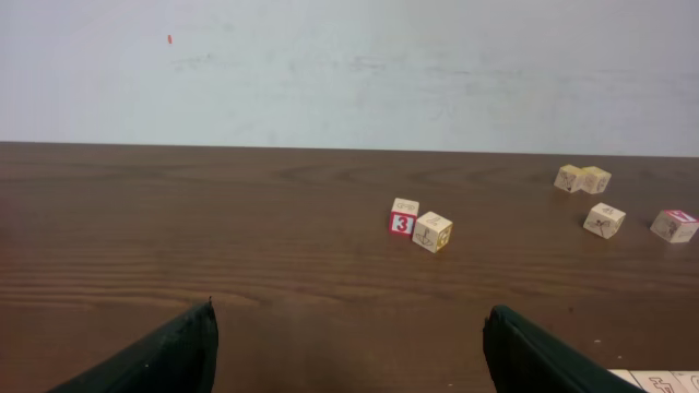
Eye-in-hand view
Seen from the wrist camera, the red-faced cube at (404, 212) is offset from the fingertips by 6.0 centimetres right.
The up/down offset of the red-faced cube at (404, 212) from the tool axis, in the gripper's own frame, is 12.0 centimetres down.
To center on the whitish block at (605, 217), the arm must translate right.
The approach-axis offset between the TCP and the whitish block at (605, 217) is 30.0 centimetres.
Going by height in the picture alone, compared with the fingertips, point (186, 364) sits lower.
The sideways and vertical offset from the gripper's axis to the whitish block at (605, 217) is 30.6 centimetres right and 13.6 centimetres down.
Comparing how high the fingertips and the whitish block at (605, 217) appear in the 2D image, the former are lower.
